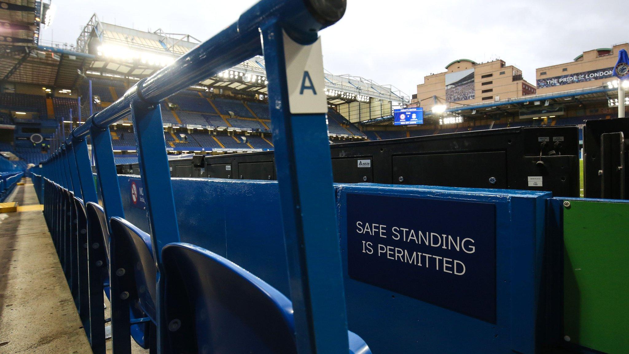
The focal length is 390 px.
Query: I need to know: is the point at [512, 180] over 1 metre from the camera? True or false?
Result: true
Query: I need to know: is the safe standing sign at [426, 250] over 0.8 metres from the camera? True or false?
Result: true
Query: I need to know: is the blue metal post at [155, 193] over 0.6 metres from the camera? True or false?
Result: true
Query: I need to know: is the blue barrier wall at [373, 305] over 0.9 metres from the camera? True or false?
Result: true
